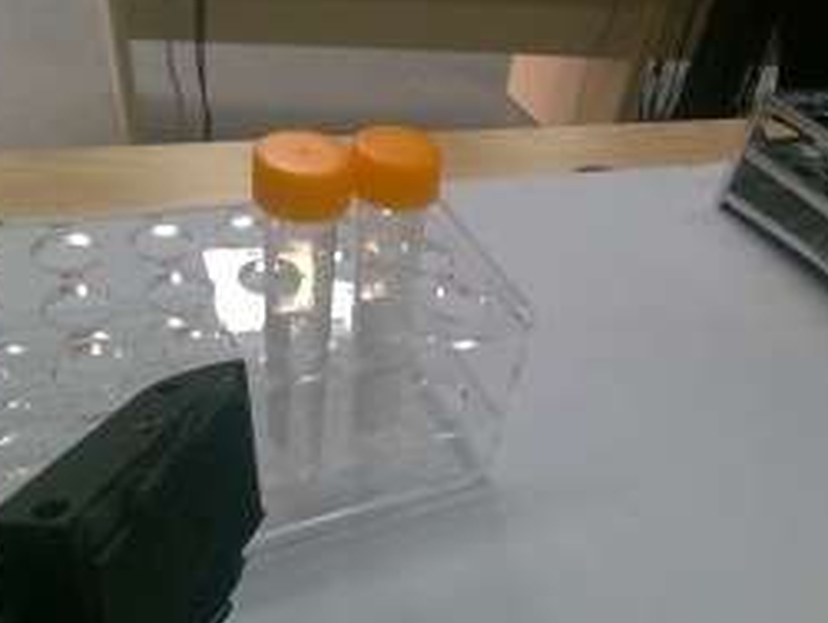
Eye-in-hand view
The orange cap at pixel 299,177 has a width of 1.9 centimeters.
